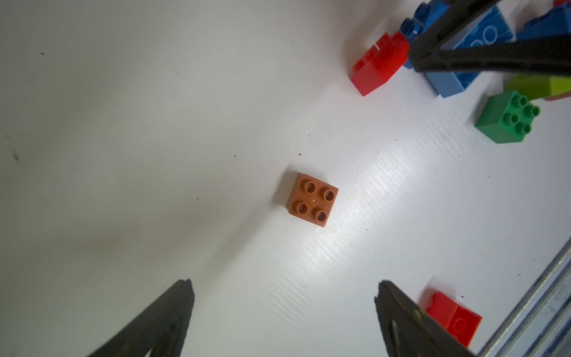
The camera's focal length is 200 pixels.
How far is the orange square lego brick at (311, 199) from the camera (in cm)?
14.8
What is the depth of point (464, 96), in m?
0.188
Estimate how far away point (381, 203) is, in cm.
18.4
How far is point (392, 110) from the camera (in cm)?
17.9
